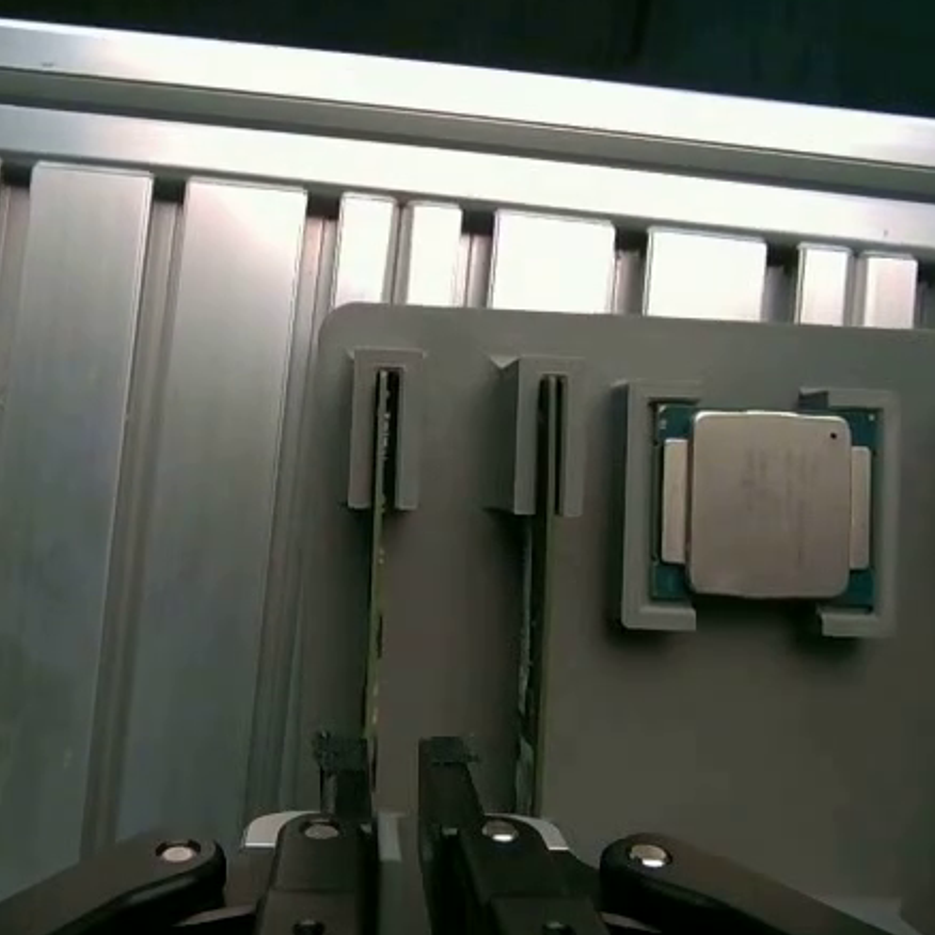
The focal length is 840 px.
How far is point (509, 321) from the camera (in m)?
0.209
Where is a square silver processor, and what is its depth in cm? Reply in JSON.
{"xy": [769, 526], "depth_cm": 19.2}
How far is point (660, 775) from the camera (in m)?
0.203
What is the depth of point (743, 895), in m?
0.085
